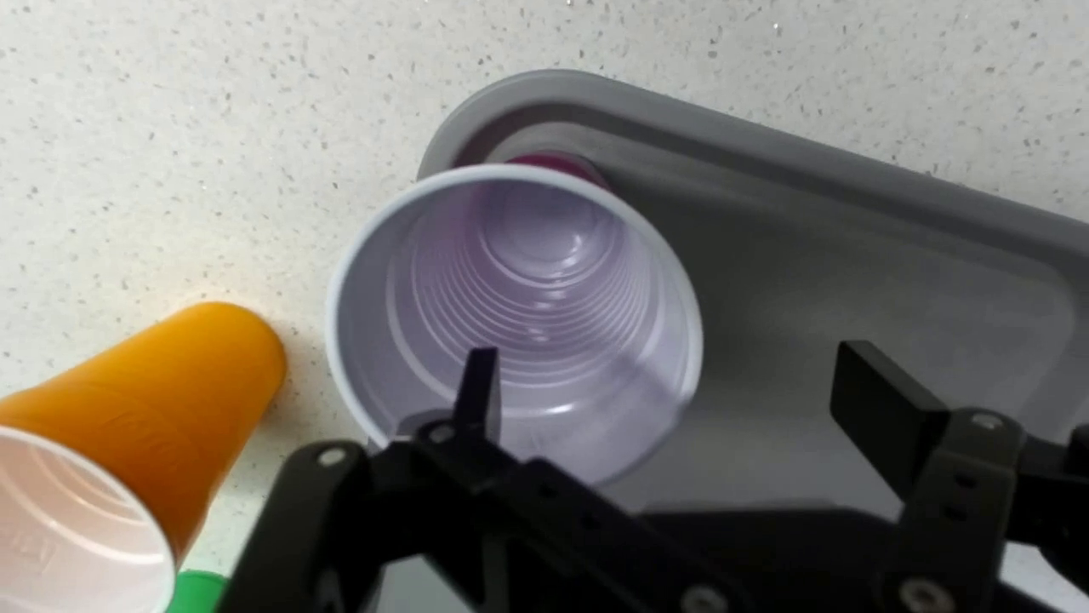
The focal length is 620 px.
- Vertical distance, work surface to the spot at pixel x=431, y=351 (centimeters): 8
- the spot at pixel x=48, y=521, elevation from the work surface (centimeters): 9
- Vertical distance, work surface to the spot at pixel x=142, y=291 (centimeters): 0
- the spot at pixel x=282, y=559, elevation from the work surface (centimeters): 19
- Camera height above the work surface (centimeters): 25
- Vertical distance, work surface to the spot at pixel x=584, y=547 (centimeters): 19
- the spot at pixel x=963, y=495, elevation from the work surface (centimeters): 18
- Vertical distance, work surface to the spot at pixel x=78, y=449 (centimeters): 12
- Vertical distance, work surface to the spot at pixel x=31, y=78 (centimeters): 0
